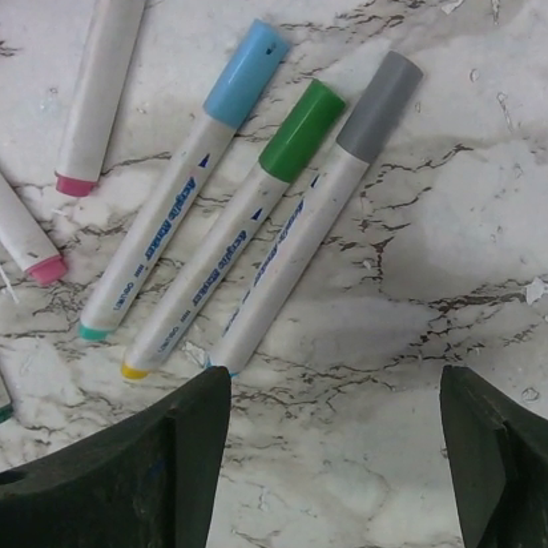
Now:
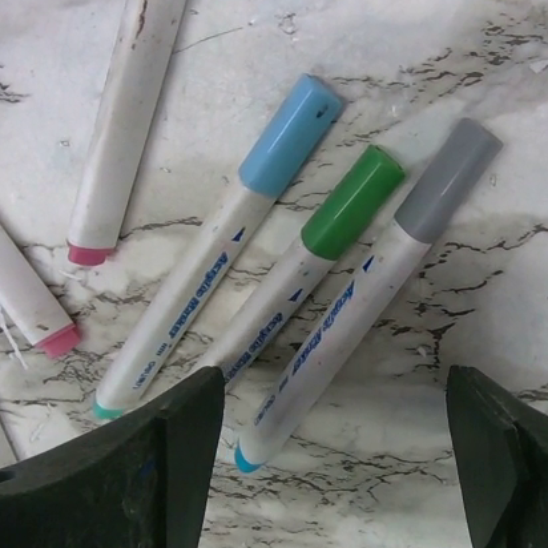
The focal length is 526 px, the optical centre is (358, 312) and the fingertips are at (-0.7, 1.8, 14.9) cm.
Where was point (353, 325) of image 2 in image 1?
[304, 239]
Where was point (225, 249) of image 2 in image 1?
[192, 174]
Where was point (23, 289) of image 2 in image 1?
[15, 221]
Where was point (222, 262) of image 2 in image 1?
[191, 187]
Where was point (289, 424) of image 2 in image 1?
[253, 341]
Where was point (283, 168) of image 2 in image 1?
[241, 99]
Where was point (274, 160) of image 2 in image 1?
[233, 91]
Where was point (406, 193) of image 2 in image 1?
[345, 119]
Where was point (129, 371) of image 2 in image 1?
[110, 292]
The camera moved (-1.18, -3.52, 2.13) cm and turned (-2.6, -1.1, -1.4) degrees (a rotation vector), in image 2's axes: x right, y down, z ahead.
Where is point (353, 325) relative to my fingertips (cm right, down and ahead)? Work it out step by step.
In image 1: (304, 239)
Lens distortion: small
Without the rotation = (304, 239) rotated by (2.6, 1.1, 1.4) degrees = (316, 213)
Shift in y = 213 - 325 = -112 px
Pixels from centre = 213 - 312 = -99 px
Depth = (focal length * move down - pixels from centre * move ahead) / shift = (526 * (-3.52) - (-99) * 2.13) / (-112) = (-1851.52 - (-210.87)) / (-112) = -1640.65 / (-112) = 14.6 cm
Right of the camera = (x - centre x) * depth / focal length = (353 - 358) * 14.6 / 526 = -0.1 cm
Down from the camera = (y - centre y) * depth / focal length = (325 - 312) * 14.6 / 526 = 0.4 cm
Offset = (right, down, depth) - fingertips = (-0.1, 0.4, 14.6) - (-0.7, 1.8, 14.9) = (0.6, -1.4, -0.3) cm
Between the fingers? maybe
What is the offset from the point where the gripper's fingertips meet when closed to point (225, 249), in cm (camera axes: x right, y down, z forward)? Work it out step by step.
In image 1: (192, 174)
Lens distortion: small
Without the rotation = (192, 174) rotated by (2.6, 1.1, 1.4) degrees = (205, 145)
Shift in y = 145 - 249 = -104 px
Pixels from centre = 145 - 312 = -167 px
Depth = (focal length * move down - pixels from centre * move ahead) / shift = (526 * (-3.52) - (-167) * 2.13) / (-104) = (-1851.52 - (-355.71)) / (-104) = -1495.81 / (-104) = 14.4 cm
Right of the camera = (x - centre x) * depth / focal length = (225 - 358) * 14.4 / 526 = -3.6 cm
Down from the camera = (y - centre y) * depth / focal length = (249 - 312) * 14.4 / 526 = -1.7 cm
Offset = (right, down, depth) - fingertips = (-3.6, -1.7, 14.4) - (-0.7, 1.8, 14.9) = (-2.9, -3.5, -0.5) cm
Between the fingers? no
